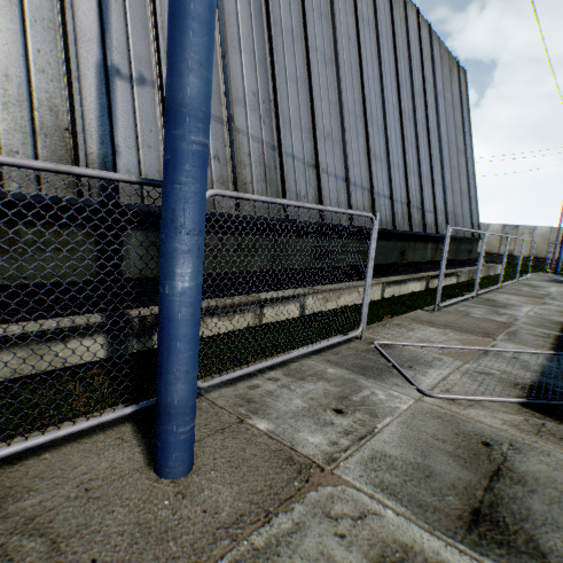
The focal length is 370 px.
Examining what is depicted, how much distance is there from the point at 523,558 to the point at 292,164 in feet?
25.7

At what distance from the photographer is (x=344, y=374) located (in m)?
4.91

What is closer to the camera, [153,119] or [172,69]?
[172,69]

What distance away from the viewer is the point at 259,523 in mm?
2336

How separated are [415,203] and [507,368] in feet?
32.2

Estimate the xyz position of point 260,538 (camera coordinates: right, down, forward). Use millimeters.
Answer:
(-129, 1567, 2225)

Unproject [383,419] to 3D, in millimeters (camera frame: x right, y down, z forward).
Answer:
(1048, 1423, 3824)

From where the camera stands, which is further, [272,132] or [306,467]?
[272,132]

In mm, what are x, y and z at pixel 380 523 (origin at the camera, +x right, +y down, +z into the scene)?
(647, 1600, 2441)

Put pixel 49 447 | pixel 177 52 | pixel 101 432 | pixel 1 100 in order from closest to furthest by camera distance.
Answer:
pixel 177 52 < pixel 49 447 < pixel 101 432 < pixel 1 100

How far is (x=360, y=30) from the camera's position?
11768mm

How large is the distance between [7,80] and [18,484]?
4.57m

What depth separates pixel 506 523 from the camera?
2.56 m

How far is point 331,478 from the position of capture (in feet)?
9.29

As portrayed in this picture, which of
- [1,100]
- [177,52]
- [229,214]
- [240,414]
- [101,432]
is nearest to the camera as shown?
[177,52]

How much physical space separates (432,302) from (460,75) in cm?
1560

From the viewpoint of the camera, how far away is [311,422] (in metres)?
3.62

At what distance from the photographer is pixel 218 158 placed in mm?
6882

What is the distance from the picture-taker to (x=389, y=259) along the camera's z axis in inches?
501

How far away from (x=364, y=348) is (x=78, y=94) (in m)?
5.62

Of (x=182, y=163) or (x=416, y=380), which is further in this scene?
(x=416, y=380)

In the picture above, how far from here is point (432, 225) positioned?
15.7m

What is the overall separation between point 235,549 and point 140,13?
7.23 metres
